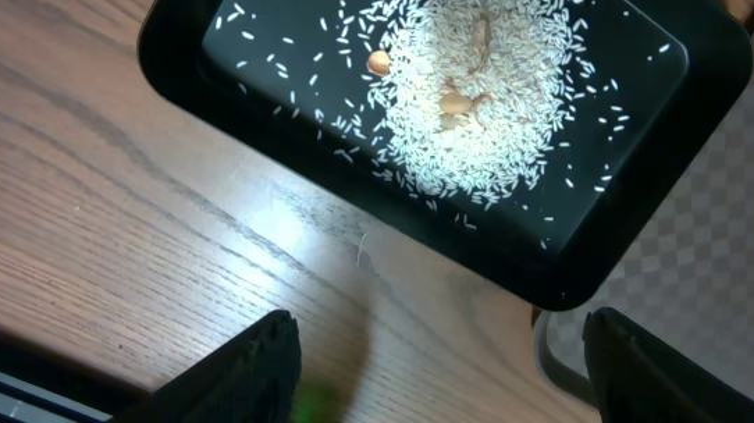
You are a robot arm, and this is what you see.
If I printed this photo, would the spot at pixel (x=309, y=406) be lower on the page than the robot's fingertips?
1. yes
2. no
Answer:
1.
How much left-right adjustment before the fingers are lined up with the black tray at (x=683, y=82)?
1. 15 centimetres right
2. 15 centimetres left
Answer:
1.
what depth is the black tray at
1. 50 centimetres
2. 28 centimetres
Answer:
2.
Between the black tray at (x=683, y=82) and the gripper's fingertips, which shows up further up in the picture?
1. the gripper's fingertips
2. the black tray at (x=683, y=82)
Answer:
2.
